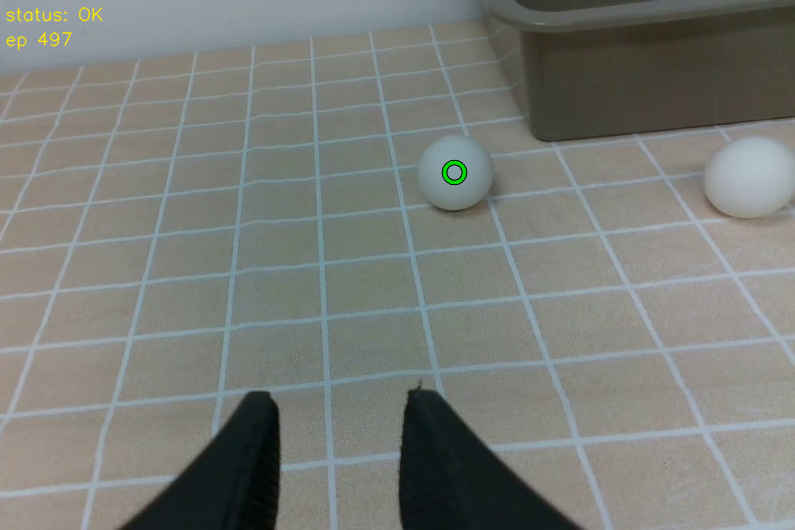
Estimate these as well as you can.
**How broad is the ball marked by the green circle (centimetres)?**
around 4.0 cm

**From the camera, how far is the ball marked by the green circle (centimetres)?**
around 34.9 cm

